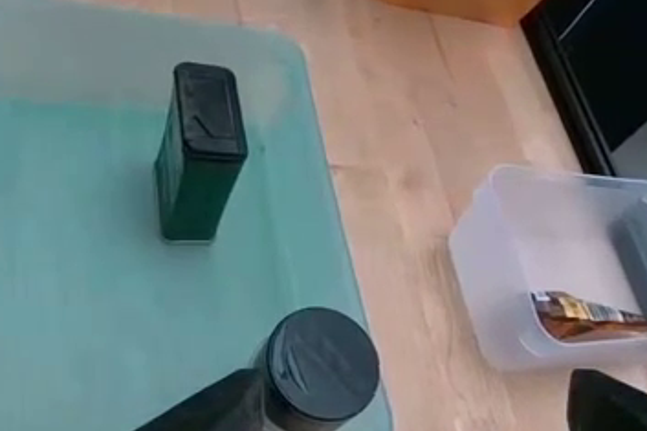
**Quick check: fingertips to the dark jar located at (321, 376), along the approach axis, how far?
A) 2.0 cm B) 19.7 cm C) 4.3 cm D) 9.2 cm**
D

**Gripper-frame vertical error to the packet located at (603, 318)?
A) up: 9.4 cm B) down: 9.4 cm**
B

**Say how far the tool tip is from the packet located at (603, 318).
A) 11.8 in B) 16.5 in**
A

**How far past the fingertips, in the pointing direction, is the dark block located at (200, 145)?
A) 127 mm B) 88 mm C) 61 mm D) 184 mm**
D

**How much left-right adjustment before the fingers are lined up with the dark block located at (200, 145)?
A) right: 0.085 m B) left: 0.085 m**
B

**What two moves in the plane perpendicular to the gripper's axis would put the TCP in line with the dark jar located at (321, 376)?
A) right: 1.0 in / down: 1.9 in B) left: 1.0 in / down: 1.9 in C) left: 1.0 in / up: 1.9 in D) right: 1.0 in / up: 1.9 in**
B

